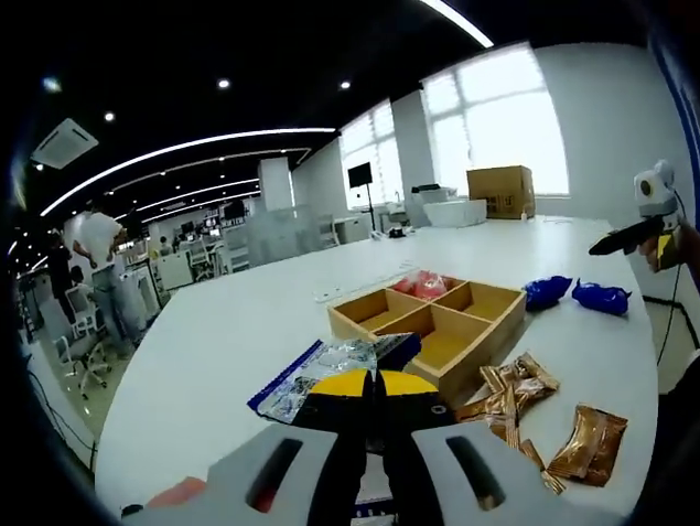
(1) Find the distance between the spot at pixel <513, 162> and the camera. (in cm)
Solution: The depth is 187.0 centimeters.
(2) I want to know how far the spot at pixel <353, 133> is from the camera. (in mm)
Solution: Roughly 4154 millimeters from the viewpoint.
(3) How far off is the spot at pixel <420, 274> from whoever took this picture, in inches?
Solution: Approximately 14.6 inches.
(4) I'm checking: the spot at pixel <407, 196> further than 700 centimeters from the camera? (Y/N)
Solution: N
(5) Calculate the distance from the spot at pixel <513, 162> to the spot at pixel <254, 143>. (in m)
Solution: Straight line: 4.955 meters.
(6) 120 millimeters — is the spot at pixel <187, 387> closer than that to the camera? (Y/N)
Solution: N
